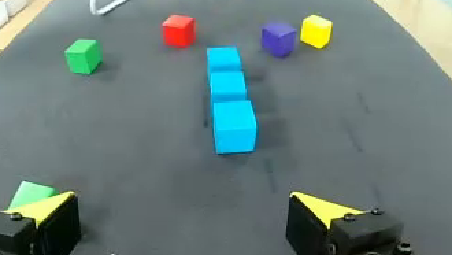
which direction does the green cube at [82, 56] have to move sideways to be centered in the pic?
Right
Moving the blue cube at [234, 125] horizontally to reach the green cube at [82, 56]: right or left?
Left
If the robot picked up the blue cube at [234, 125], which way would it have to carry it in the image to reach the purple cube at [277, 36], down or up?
Up
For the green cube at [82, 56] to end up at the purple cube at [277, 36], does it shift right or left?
Right
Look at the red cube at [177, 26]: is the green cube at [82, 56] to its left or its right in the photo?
Left
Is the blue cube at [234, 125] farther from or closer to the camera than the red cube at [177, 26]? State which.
Closer
